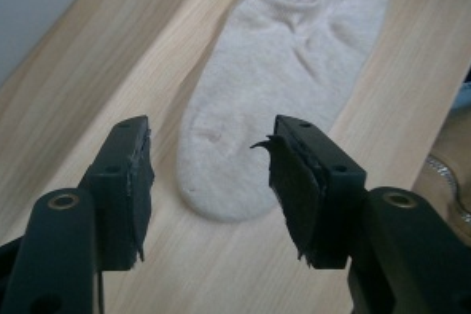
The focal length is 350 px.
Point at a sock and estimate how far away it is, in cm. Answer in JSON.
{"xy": [272, 78], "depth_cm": 19.7}
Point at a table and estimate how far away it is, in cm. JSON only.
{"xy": [89, 102], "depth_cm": 17.3}
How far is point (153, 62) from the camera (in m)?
0.183
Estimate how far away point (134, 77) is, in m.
0.180
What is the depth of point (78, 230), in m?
0.065
